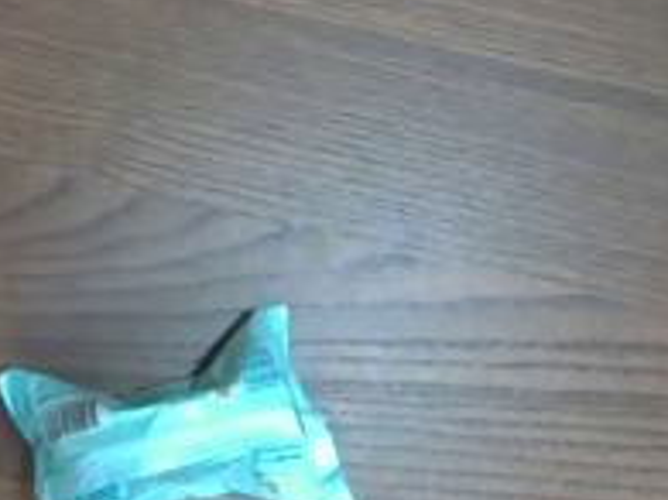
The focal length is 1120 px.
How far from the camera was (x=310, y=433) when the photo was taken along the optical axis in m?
0.42

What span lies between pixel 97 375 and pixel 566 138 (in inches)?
8.82

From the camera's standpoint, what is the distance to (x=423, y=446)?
47.1 cm

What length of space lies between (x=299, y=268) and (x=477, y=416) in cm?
9.5

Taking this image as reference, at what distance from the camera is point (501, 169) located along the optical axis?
1.602 feet

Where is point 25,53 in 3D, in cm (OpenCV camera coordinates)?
(-13.0, -8.3, 45.2)

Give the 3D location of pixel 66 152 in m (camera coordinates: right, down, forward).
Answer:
(-0.112, -0.041, 0.452)

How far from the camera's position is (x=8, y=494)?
1.428ft

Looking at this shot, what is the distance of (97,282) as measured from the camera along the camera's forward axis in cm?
45.0

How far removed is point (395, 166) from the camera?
47.9 centimetres

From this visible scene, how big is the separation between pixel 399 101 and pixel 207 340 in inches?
5.16

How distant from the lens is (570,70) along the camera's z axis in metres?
0.50

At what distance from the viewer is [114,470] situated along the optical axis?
1.308 ft

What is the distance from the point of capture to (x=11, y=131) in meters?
0.45

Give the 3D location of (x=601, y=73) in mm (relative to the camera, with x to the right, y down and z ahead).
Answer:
(115, -78, 501)

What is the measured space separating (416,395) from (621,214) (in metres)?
0.12
